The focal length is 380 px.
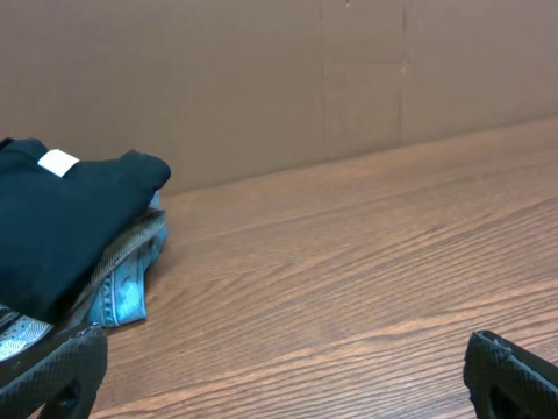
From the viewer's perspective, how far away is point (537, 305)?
31.7cm

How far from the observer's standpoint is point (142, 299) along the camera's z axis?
0.365m

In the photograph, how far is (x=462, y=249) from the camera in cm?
39.8

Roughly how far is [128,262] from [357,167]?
15.44 inches

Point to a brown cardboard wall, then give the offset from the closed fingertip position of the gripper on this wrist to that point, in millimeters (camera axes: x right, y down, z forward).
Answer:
[321,80], offset (65, -234, 491)

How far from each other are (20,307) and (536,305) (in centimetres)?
41.8

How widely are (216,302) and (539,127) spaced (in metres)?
0.671

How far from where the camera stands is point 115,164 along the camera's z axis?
0.392 m

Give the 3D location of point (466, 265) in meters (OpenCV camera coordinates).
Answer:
(0.189, 0.057, 0.373)

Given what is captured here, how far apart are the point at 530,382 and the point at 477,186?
501mm

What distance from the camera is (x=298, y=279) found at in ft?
1.268

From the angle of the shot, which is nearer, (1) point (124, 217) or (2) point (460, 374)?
(2) point (460, 374)

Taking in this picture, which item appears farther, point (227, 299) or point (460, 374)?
point (227, 299)

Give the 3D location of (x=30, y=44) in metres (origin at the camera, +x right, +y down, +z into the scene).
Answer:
(-0.307, -0.204, 0.471)

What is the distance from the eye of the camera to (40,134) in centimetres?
52.2

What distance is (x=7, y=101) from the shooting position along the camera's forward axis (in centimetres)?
49.5

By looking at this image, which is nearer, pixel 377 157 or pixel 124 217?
pixel 124 217

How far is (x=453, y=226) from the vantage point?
1.434 ft
